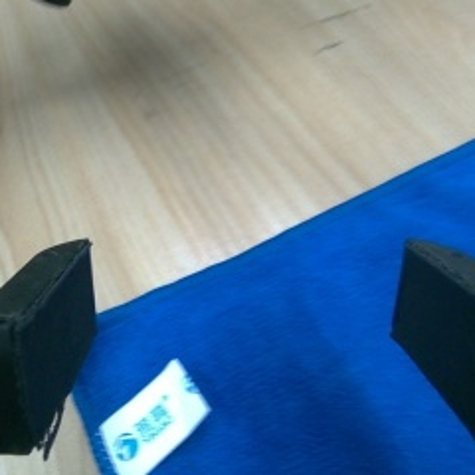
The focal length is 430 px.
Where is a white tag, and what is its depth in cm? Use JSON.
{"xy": [159, 418], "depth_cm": 13.7}
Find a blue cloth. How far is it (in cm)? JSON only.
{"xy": [272, 323], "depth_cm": 15.3}
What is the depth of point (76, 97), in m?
0.22
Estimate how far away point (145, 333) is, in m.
0.15
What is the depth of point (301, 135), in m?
0.20
